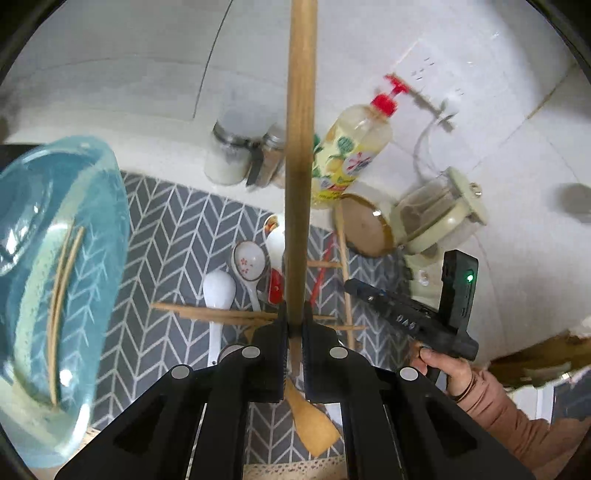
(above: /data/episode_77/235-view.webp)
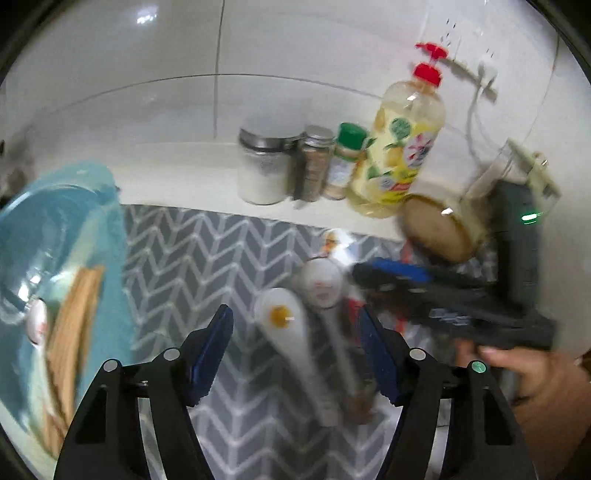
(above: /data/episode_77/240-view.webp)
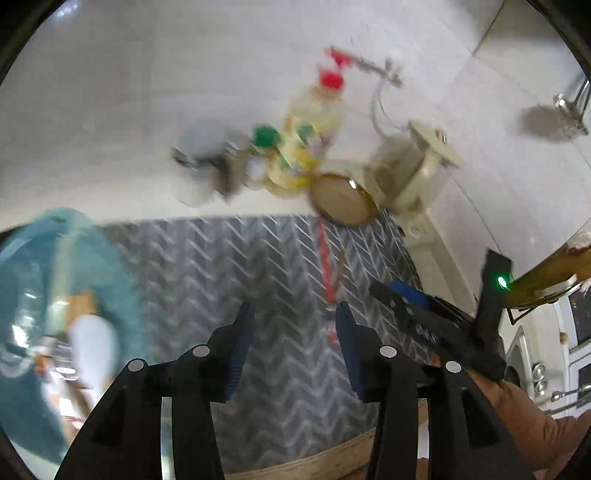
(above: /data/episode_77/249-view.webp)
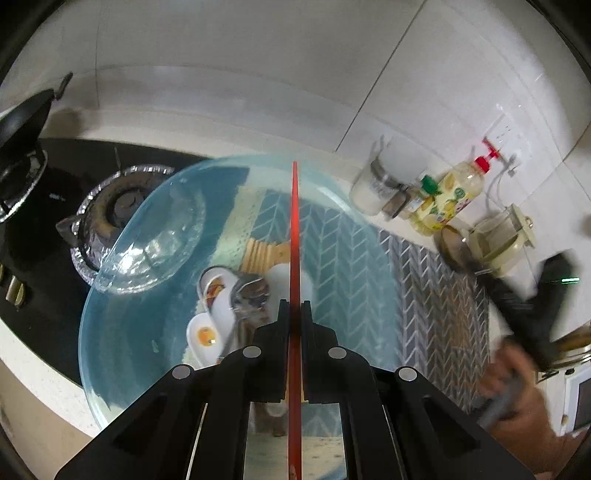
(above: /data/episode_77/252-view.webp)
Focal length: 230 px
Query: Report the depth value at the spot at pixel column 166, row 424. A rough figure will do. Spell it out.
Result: forty-one millimetres
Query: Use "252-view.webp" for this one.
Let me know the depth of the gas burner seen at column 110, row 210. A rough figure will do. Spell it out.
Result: two hundred forty millimetres
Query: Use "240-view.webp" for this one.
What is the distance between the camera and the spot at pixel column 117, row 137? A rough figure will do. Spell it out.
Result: two hundred ninety-two millimetres
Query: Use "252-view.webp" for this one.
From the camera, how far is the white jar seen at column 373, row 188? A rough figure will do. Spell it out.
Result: three hundred ninety-five millimetres
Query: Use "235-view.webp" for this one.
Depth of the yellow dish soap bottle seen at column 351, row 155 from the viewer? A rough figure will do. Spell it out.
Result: three hundred nine millimetres
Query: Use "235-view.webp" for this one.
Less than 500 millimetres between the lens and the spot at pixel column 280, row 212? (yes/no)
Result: yes
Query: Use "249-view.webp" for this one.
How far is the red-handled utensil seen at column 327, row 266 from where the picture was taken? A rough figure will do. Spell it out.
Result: three hundred sixty-three millimetres
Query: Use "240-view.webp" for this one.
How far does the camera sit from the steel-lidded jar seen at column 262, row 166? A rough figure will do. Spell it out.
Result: two hundred sixty-one millimetres
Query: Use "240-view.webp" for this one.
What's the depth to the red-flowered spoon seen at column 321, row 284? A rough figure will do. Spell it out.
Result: two hundred thirty-nine millimetres
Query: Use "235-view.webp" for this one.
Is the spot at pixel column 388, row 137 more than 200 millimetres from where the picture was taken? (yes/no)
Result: yes
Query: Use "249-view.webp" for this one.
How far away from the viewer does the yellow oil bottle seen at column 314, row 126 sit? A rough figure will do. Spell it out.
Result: two hundred ninety millimetres
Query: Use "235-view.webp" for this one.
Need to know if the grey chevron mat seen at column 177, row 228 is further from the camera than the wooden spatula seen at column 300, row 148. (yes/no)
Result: yes
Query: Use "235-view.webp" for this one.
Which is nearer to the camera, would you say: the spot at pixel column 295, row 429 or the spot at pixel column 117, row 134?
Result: the spot at pixel column 295, row 429
